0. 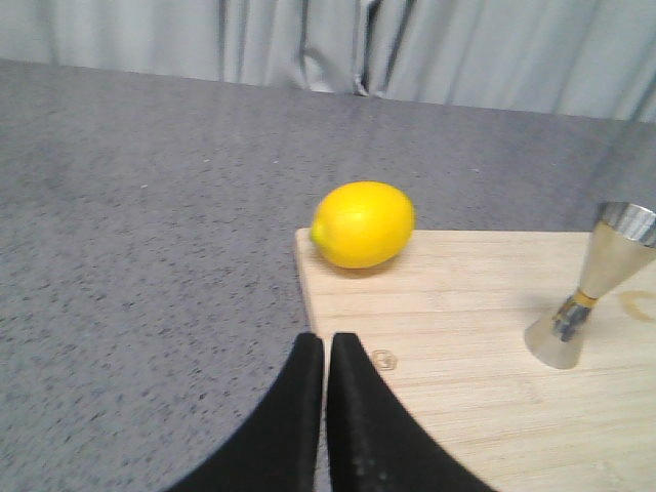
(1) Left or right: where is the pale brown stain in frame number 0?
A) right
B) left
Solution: A
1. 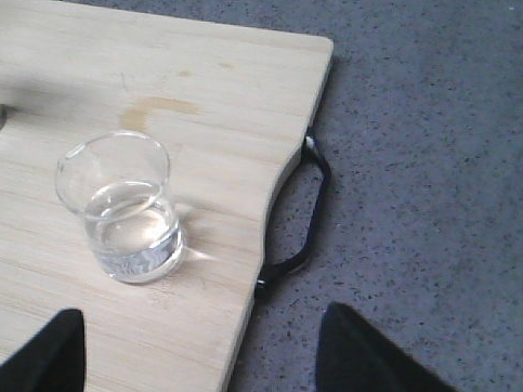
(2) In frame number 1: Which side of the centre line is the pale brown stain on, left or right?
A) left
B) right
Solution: A
